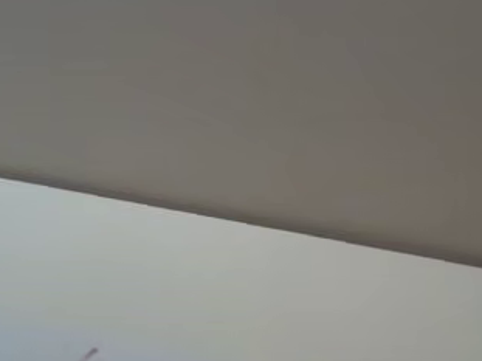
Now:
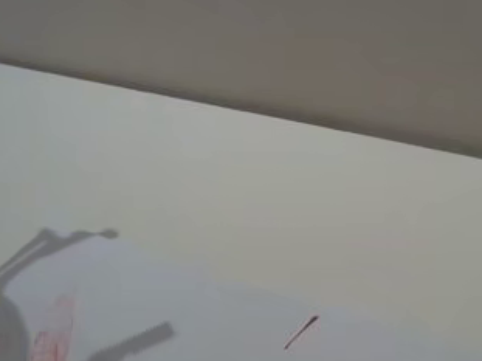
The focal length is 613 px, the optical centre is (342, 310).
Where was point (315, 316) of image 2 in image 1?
[94, 349]
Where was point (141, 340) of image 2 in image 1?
out of view
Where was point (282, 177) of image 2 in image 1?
[64, 238]
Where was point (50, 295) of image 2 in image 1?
out of view
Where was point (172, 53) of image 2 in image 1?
out of view
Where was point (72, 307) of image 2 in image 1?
out of view
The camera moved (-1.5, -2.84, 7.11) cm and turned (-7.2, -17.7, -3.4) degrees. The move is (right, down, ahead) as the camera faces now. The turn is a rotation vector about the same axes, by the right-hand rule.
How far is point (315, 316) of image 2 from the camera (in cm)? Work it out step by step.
In image 1: (94, 349)
Lens distortion: small
With the camera's turn undone = (94, 349) rotated by (7.2, 17.7, 3.4) degrees = (296, 263)
Shift in y = 263 - 316 = -53 px
Pixels from centre = 263 - 310 = -47 px
Depth = (focal length * move down - pixels from centre * move ahead) / shift = (613 * (-2.84) - (-47) * 7.11) / (-53) = (-1740.92 - (-334.17)) / (-53) = -1406.75 / (-53) = 26.5 cm
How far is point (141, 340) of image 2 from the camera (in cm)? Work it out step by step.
In image 1: out of view, so can't triangulate
Depth by eye ≈ 27.7 cm
